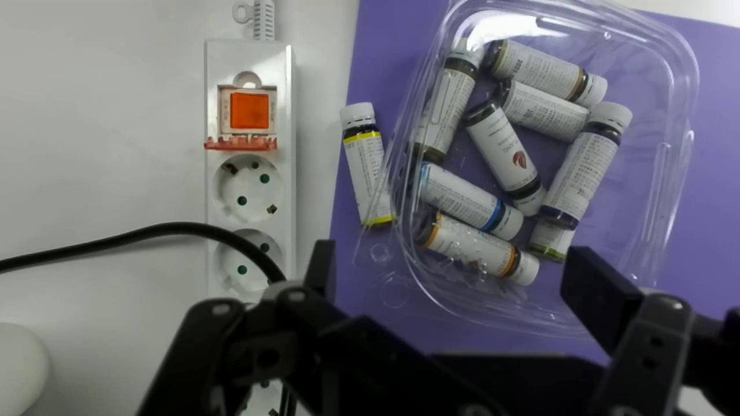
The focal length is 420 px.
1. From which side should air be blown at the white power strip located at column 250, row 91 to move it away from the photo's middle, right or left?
Right.
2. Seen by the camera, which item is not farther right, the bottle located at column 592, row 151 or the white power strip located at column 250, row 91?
The white power strip.
